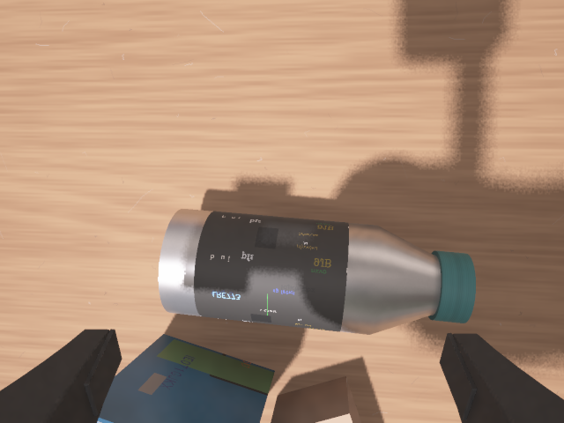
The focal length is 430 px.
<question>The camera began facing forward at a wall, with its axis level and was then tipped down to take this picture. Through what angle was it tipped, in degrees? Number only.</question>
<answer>83</answer>
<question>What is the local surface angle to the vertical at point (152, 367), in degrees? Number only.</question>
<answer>0</answer>
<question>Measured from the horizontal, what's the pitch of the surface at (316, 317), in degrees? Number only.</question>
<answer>37</answer>
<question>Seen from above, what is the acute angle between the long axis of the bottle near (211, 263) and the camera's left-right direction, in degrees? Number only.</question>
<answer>4</answer>
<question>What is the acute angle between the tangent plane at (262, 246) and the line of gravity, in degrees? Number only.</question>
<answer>57</answer>
